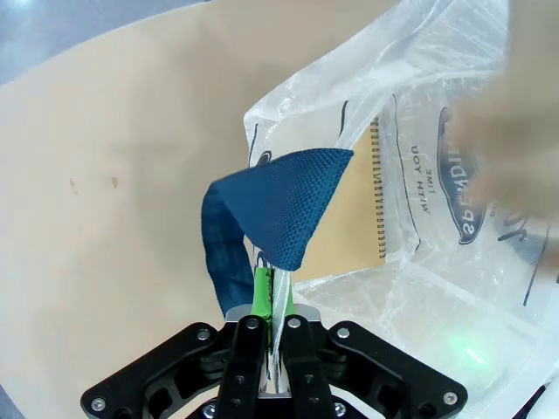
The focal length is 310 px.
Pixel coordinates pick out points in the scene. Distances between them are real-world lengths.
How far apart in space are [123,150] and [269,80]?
0.20 metres

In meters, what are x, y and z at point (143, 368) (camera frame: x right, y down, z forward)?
(-0.045, 0.045, 0.085)

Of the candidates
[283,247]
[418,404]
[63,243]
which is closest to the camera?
[418,404]

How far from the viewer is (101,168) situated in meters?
0.33

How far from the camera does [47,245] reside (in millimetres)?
321

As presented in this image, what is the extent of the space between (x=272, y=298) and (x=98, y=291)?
1.056 ft

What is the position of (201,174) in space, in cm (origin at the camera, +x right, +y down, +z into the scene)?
(-9.9, -6.0, 35.9)

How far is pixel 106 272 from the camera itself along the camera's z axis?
1.129 ft

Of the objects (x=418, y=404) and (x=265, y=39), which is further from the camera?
(x=265, y=39)

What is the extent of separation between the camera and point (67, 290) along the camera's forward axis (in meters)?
0.33

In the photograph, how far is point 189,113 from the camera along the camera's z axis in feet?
1.14

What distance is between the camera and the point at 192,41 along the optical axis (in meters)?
0.34

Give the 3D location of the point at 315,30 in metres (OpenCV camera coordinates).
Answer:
(0.040, -0.260, 0.366)

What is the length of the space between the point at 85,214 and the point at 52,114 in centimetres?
13.8

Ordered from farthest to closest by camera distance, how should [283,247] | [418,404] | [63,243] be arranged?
[63,243] → [283,247] → [418,404]

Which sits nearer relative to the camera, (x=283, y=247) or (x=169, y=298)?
(x=283, y=247)

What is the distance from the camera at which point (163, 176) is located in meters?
0.35

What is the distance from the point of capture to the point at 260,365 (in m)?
0.09

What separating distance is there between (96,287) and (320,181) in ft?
1.18

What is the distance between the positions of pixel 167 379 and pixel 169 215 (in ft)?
0.96

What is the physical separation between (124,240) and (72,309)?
12.4 centimetres

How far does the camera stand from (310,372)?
8.4 cm
